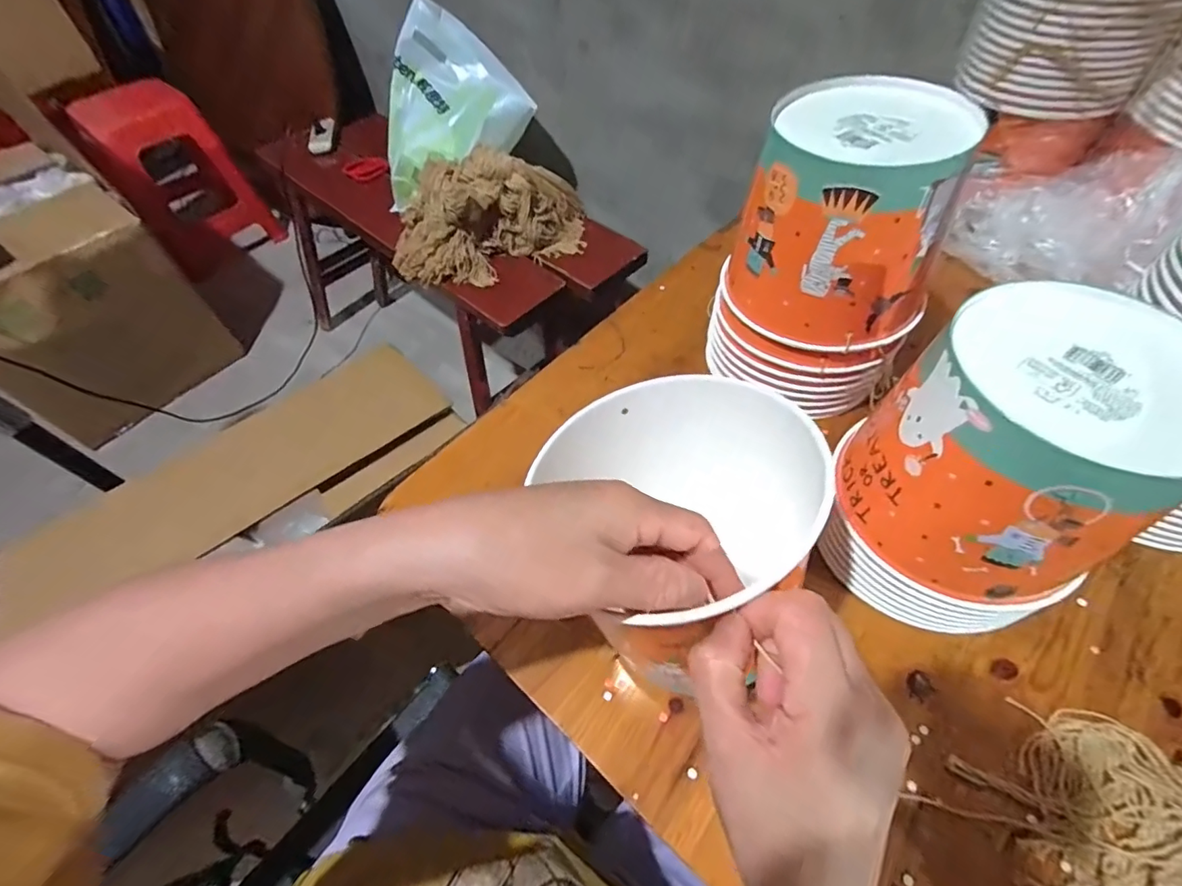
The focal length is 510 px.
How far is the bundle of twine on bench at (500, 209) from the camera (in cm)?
92.3
